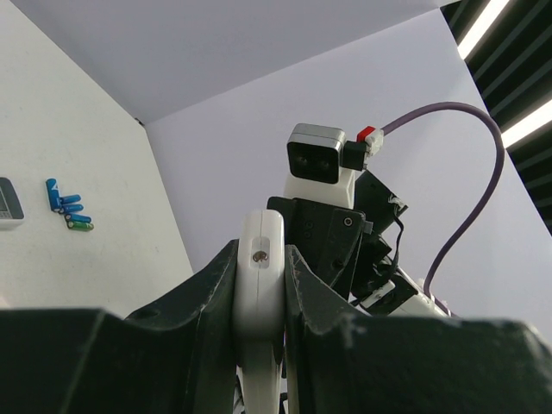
* **lens-to-spot at pixel (84, 90) distance:** 0.642 meters
* **lens-to-spot at pixel (431, 15) distance:** 0.971 meters
* **lens-to-spot at pixel (260, 145) distance:** 0.938 meters
* **lens-to-spot at pixel (262, 125) distance:** 0.949 meters
